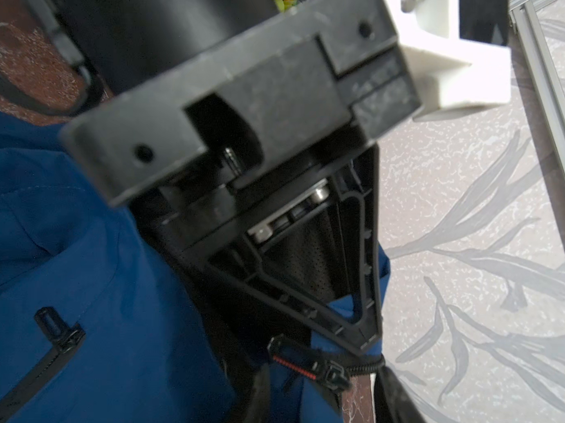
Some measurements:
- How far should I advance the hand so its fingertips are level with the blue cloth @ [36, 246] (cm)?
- 10.4 centimeters
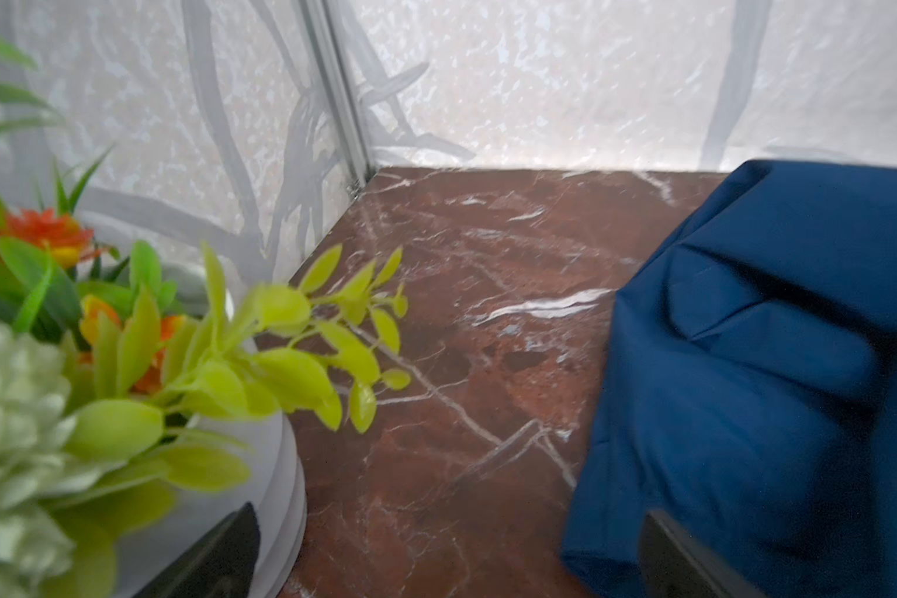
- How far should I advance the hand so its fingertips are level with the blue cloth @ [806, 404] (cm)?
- 8.1 centimeters
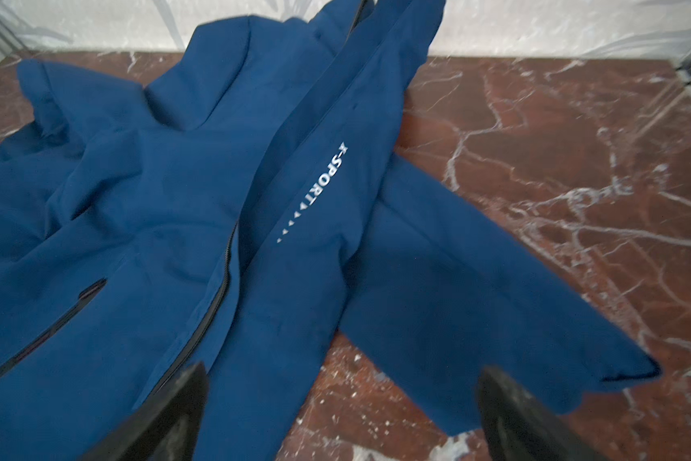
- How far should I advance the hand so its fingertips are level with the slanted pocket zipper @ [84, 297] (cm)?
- 14.0 centimeters
